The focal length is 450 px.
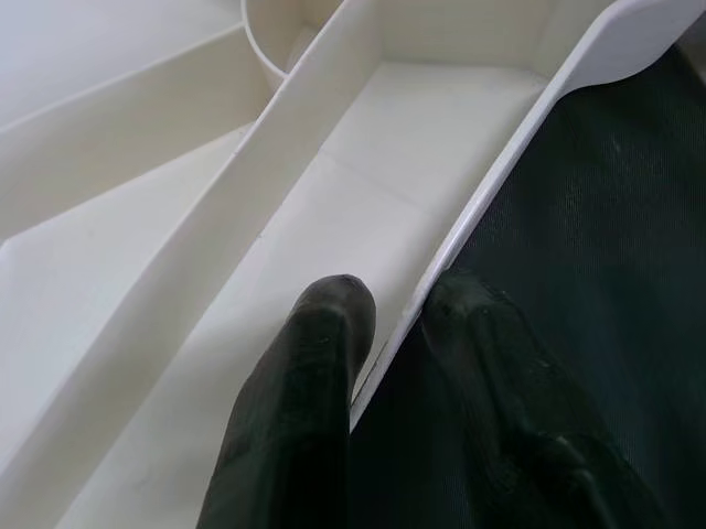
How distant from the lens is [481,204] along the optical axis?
0.327ft

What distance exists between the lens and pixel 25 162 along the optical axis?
0.486 feet

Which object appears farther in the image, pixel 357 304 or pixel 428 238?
pixel 428 238

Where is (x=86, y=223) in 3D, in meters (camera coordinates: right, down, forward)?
(-0.102, -0.015, 0.163)

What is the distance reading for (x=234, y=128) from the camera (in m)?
0.165

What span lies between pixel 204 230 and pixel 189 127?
0.054 meters

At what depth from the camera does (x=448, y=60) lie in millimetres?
155

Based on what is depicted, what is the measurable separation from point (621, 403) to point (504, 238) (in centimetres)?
5.3

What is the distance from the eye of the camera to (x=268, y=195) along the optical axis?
0.144 metres

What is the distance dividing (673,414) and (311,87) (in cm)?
13.7

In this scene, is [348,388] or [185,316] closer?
[348,388]

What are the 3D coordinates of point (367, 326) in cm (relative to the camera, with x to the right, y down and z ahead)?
(0.2, 1.2, 8.6)

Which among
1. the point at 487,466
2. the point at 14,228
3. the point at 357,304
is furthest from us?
the point at 14,228

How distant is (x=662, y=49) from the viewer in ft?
0.400

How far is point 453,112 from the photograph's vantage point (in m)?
0.151

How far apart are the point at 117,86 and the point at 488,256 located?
13.2 centimetres

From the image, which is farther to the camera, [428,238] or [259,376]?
[428,238]

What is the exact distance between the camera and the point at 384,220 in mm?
144

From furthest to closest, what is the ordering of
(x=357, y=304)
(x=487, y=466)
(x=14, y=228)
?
(x=14, y=228) > (x=357, y=304) > (x=487, y=466)

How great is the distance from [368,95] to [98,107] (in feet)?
0.304

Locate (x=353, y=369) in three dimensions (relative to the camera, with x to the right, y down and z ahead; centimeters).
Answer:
(-0.1, 1.7, 7.2)

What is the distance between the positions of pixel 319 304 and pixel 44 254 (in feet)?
0.446

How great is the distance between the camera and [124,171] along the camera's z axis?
164 mm
